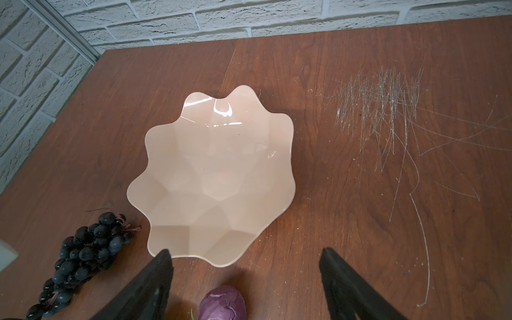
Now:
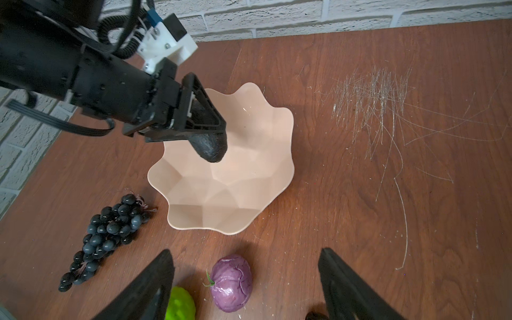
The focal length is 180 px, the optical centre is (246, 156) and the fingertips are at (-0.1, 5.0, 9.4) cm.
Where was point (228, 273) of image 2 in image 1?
[217, 314]
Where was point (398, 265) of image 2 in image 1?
[420, 301]
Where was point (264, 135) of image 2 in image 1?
[260, 144]
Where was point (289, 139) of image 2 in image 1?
[289, 149]
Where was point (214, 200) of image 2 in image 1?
[204, 219]
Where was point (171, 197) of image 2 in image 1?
[153, 217]
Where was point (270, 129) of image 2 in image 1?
[267, 137]
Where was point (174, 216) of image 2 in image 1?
[156, 240]
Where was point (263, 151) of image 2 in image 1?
[259, 162]
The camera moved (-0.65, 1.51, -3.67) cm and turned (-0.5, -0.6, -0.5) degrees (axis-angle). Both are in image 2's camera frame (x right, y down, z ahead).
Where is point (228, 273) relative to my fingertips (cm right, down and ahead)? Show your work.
Match in image 1: (217, 314)
Lens distortion: small
Corrected for the turn = (217, 314) rotated by (0.5, 0.6, 0.5) degrees = (218, 311)
Shift in y = 311 − 273 = 38 px
Pixels from centre = 311 − 156 = 155 px
Depth = (focal length × move down − pixels from centre × move ahead) / shift = (180 × 1.51 − 155 × (-3.67)) / 38 = (271.8 − (-568.85)) / 38 = 840.65 / 38 = 22.1 cm
Right of the camera ≈ -2.2 cm
Down from the camera ≈ 13.6 cm
From the fingertips = (right, down, depth) − fingertips = (-2.2, 13.6, 22.1) − (-0.1, 5.0, 9.4) = (-2.1, 8.6, 12.7) cm
Between the fingers? no
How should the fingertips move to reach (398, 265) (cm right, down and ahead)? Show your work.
Match in image 1: (420, 301)
Lens distortion: small
Corrected for the turn = (420, 301) rotated by (0.5, 0.6, 0.5) degrees = (421, 301)
Shift in y = 301 − 265 = 36 px
Pixels from centre = 301 − 156 = 145 px
Depth = (focal length × move down − pixels from centre × move ahead) / shift = (180 × 1.51 − 145 × (-3.67)) / 36 = (271.8 − (-532.15)) / 36 = 803.95 / 36 = 22.3 cm
Right of the camera ≈ 19.0 cm
Down from the camera ≈ 12.7 cm
From the fingertips = (right, down, depth) − fingertips = (19.0, 12.7, 22.3) − (-0.1, 5.0, 9.4) = (19.1, 7.7, 12.9) cm
Between the fingers? no
